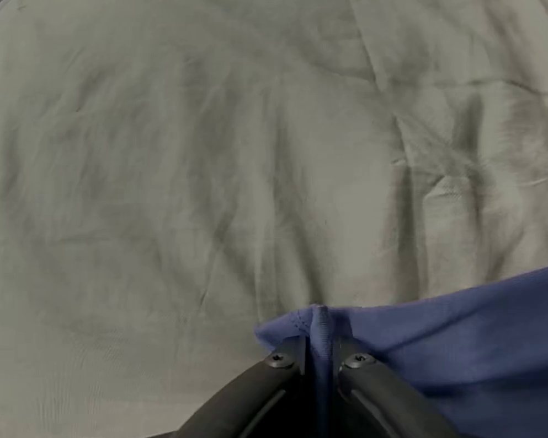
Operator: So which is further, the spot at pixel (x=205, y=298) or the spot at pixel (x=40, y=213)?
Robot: spot at pixel (x=40, y=213)
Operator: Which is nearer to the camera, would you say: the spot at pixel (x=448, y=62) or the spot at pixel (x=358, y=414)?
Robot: spot at pixel (x=358, y=414)
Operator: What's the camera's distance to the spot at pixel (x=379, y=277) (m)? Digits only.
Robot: 0.094
